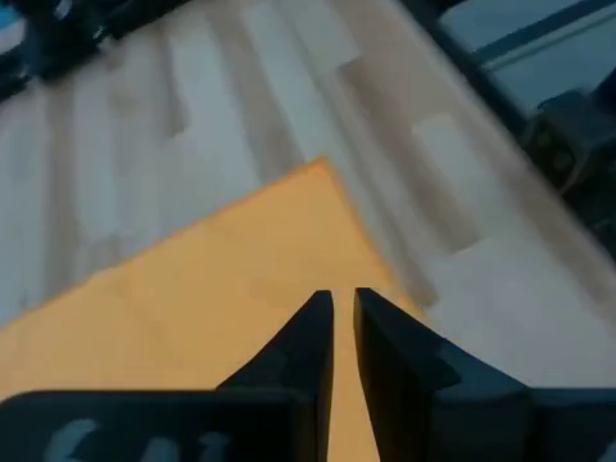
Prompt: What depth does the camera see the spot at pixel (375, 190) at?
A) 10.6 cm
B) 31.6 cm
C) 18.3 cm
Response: B) 31.6 cm

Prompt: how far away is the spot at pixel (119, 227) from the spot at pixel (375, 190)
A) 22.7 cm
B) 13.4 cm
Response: A) 22.7 cm

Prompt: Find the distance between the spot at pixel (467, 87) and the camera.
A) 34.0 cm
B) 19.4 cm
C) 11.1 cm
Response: A) 34.0 cm

